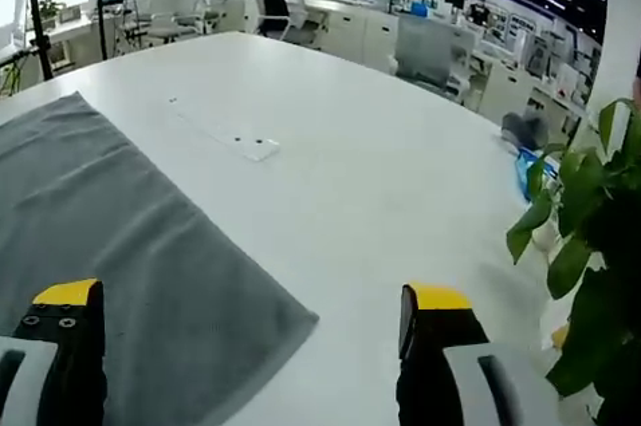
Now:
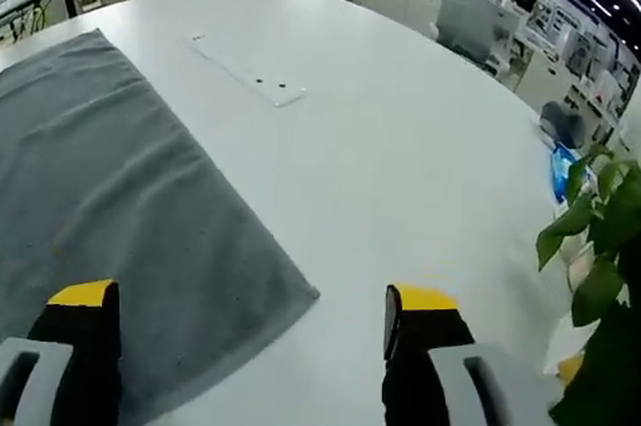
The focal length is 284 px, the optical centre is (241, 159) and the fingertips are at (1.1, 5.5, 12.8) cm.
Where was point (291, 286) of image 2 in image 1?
[293, 314]
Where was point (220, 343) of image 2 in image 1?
[238, 371]
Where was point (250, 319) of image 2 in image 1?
[260, 348]
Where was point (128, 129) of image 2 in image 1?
[124, 192]
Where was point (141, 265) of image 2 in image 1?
[156, 313]
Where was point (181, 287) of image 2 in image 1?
[196, 327]
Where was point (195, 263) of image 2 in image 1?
[205, 306]
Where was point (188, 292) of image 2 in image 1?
[202, 331]
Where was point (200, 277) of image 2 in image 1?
[212, 317]
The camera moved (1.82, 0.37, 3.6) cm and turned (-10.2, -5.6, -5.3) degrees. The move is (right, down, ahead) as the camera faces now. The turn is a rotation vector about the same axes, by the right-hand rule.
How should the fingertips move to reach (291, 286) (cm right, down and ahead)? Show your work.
In image 1: (293, 314)
Lens distortion: too large to triangulate
Depth by eye ≈ 19.5 cm
Right of the camera ≈ 3.7 cm
Down from the camera ≈ 9.5 cm
From the fingertips = (right, down, depth) - fingertips = (3.7, 9.5, 19.5) - (1.1, 5.5, 12.8) = (2.6, 4.0, 6.7) cm
Between the fingers? no
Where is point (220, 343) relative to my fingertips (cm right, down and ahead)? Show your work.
In image 1: (238, 371)
Lens distortion: too large to triangulate
Depth by eye ≈ 16.5 cm
Right of the camera ≈ -1.4 cm
Down from the camera ≈ 12.7 cm
From the fingertips = (right, down, depth) - fingertips = (-1.4, 12.7, 16.5) - (1.1, 5.5, 12.8) = (-2.5, 7.2, 3.7) cm
Between the fingers? no
